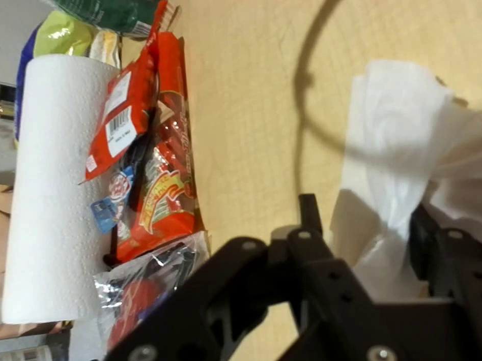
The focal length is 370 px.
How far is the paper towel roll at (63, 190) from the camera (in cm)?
38.4
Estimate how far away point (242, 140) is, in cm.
27.9
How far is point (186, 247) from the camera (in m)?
0.300
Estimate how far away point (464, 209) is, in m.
0.156
